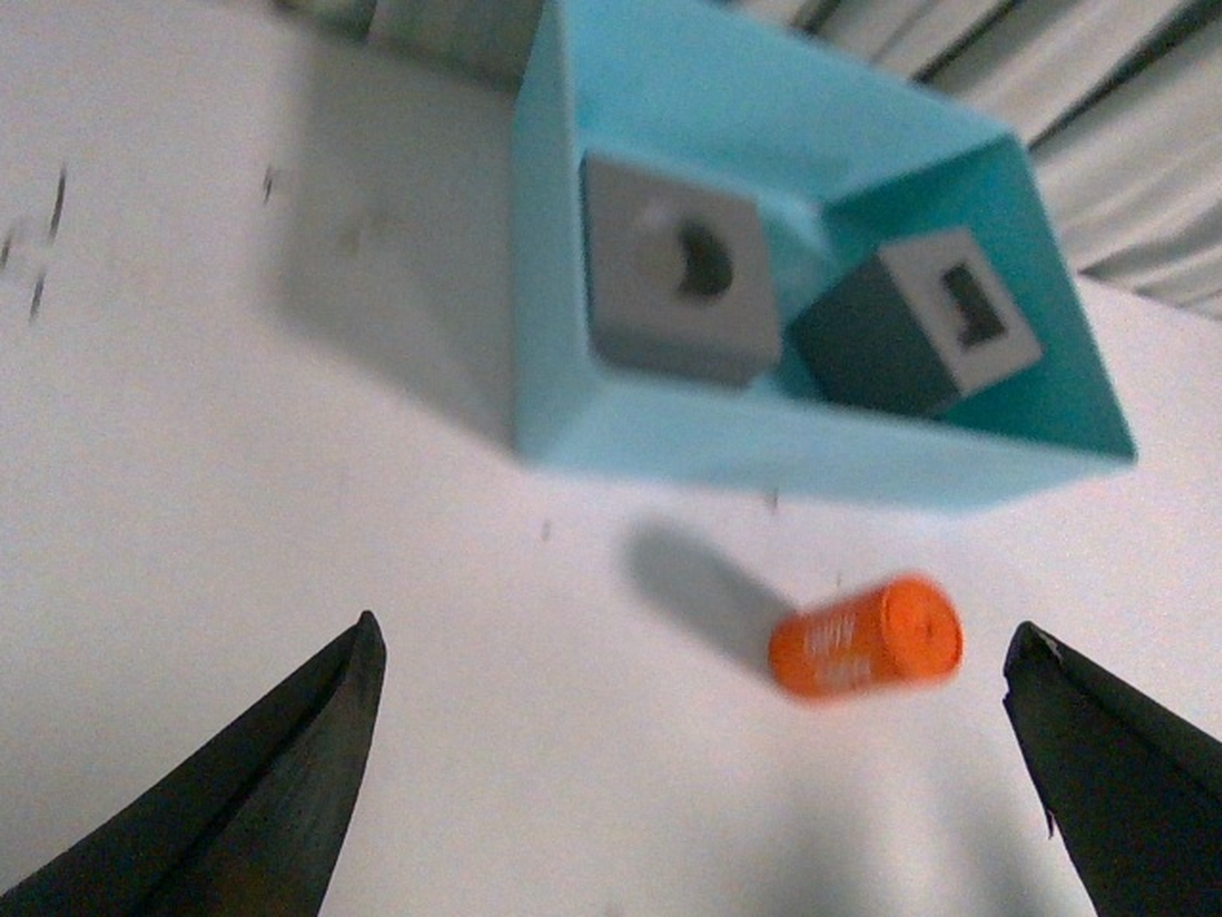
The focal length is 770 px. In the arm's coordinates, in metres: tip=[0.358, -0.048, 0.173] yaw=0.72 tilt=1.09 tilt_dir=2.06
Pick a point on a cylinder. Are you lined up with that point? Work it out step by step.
Cylinder: pixel (860, 640)
Going straight down, the gripper lands at: (371, 799)
Error right in the picture ≈ 0.179 m
Error up in the picture ≈ 0.066 m
Picture right, in the arm's axes = (cos(yaw), sin(yaw)) = (cos(0.72), sin(0.72)) = (0.752, 0.659)
Picture up, in the arm's axes = (-sin(yaw), cos(yaw)) = (-0.659, 0.752)
Move = error right * picture right + error up * picture up = 0.179 * (0.752, 0.659) + 0.066 * (-0.659, 0.752) = (0.091, 0.168) m
New position = tip + move = (0.358, -0.048) + (0.091, 0.168) = (0.449, 0.120) m
Distance to move = sqrt(0.091^2 + 0.168^2) = 0.191 m
Lined up (within 0.02 m)? 0.191 >= 0.02, so no
